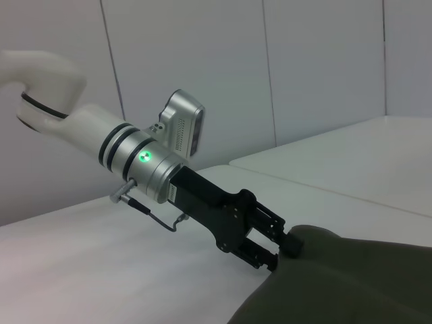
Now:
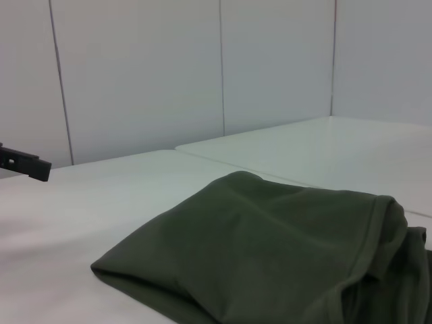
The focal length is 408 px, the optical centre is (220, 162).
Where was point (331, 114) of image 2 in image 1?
[385, 113]
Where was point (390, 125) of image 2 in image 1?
out of view
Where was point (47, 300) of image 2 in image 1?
out of view
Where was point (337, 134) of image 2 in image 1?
[392, 137]
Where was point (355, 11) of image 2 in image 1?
[403, 9]
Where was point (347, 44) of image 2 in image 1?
[398, 43]
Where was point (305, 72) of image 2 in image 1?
[355, 75]
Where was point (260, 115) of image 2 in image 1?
[311, 122]
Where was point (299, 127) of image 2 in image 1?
[352, 132]
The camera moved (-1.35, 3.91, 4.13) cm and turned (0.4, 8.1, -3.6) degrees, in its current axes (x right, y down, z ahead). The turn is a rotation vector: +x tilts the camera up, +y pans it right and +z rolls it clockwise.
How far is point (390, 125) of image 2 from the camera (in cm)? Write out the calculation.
Same point in image 1: out of view, so can't triangulate
Depth ≈ 110.8 cm
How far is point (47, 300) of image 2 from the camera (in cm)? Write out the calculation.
Same point in image 1: out of view, so can't triangulate
Depth ≈ 34.7 cm
